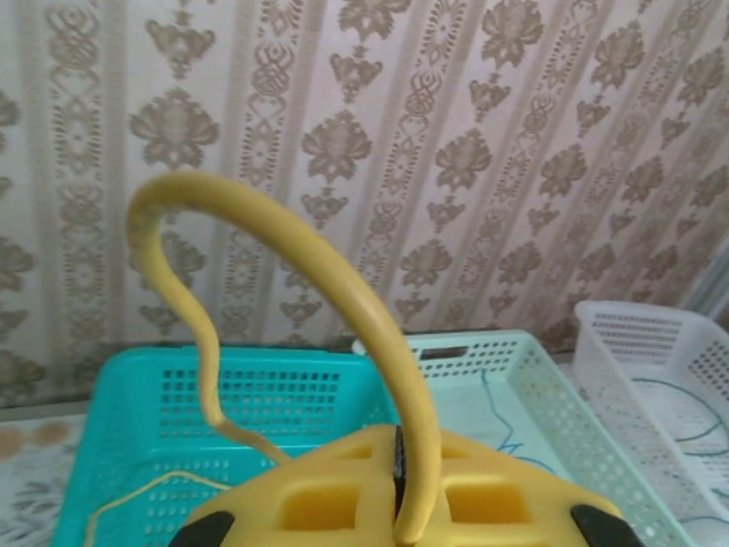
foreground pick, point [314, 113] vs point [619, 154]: point [314, 113]
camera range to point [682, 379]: 31.6 inches
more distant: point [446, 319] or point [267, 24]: point [446, 319]
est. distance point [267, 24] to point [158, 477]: 16.1 inches
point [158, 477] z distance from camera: 19.6 inches
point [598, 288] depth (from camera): 30.4 inches
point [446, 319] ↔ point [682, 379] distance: 16.5 inches
